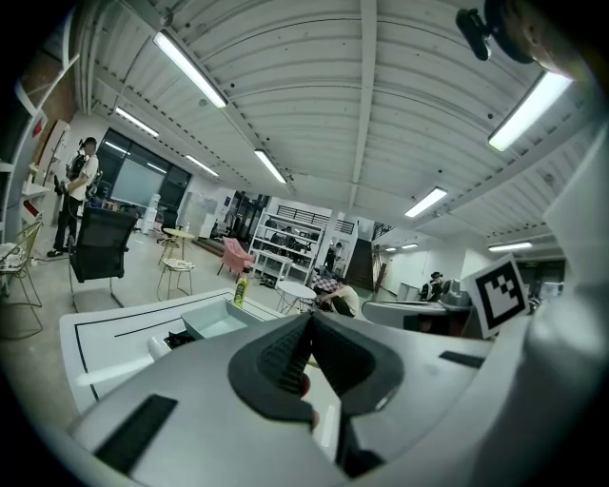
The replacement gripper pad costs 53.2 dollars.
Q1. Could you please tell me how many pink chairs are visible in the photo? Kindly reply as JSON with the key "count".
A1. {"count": 1}

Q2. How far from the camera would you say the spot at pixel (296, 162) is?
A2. 10 feet

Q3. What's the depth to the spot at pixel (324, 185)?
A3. 12 feet

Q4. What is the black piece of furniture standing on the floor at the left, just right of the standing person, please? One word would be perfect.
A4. Chair

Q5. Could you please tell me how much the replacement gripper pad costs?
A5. The replacement gripper pad costs 53.2 dollars.

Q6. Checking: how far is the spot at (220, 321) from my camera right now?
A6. 1 foot

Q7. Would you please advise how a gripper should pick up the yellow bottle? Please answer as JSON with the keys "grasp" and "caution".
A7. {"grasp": "close gently around the middle of the body", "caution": "keep it upright and avoid squeezing hard"}

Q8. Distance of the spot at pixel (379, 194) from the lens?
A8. 10 feet

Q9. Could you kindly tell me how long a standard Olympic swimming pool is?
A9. 50 metres

